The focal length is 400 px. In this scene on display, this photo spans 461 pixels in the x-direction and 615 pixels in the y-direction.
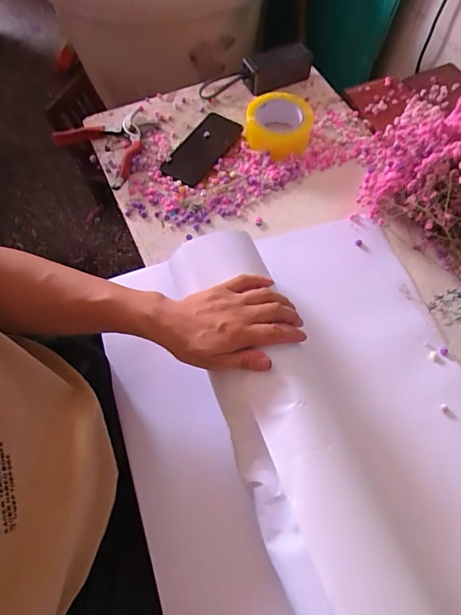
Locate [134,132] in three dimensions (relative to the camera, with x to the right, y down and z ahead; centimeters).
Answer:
(-17.9, -32.3, 74.6)

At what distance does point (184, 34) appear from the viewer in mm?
1057

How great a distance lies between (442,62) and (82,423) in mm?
979

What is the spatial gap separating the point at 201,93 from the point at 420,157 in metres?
0.442

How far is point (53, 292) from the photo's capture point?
431 millimetres

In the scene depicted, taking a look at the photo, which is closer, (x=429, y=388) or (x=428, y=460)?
(x=428, y=460)

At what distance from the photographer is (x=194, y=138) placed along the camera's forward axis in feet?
2.400

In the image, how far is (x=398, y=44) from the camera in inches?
43.33

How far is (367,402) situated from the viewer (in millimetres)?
493

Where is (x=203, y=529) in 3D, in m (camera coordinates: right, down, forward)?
(-0.033, 0.269, 0.487)

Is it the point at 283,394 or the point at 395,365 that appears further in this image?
the point at 395,365

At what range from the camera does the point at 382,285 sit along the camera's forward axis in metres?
0.591

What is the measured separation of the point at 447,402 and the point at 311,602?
29.7cm

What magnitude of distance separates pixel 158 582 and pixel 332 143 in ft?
2.381

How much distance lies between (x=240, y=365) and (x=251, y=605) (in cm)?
25.6

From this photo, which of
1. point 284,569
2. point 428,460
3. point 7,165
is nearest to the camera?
point 284,569

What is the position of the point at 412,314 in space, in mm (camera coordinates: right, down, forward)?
(259, 10, 571)

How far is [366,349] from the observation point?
53.7cm

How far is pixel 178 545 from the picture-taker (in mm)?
476

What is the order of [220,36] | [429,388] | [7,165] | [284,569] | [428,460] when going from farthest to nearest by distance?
1. [7,165]
2. [220,36]
3. [429,388]
4. [428,460]
5. [284,569]

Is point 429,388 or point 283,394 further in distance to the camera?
point 429,388

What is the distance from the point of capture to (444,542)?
1.408 ft

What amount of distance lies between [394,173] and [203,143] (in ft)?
1.091
